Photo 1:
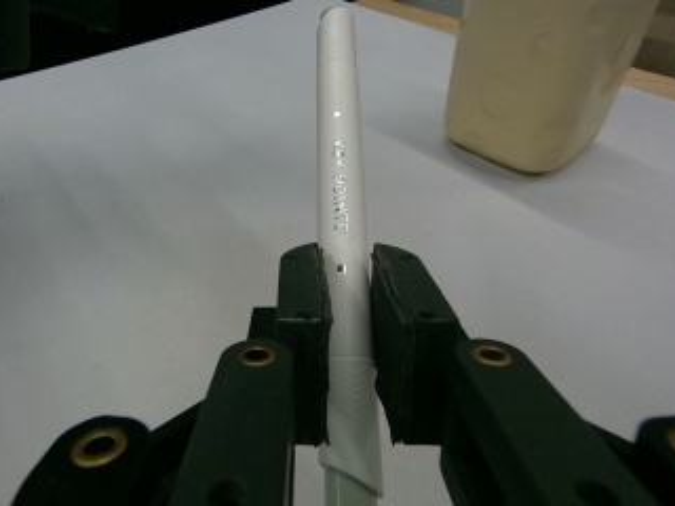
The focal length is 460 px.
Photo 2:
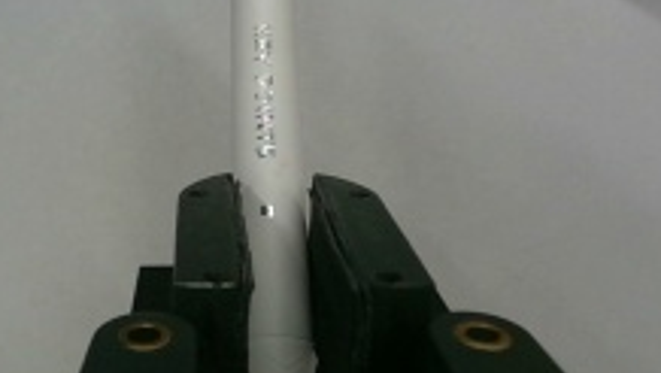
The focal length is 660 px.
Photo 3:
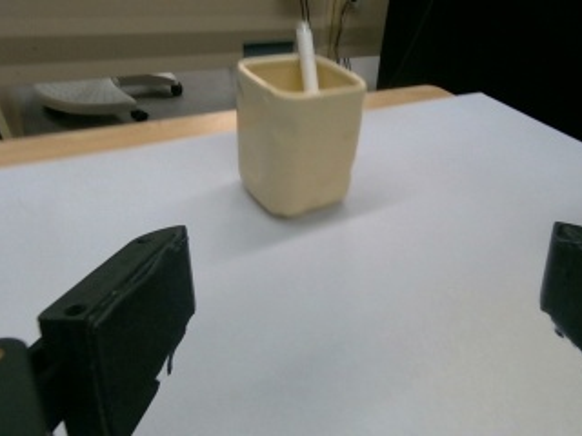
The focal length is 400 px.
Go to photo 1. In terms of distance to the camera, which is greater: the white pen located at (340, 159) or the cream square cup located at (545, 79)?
The cream square cup
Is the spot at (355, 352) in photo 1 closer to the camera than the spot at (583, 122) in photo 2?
Yes
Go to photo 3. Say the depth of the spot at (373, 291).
27.8 cm
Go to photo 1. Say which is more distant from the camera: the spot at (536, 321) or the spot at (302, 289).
The spot at (536, 321)
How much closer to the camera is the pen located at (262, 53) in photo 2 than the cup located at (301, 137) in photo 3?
18.1 cm
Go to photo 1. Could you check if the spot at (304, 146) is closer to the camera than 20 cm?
No
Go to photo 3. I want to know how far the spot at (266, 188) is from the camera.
32.0 cm
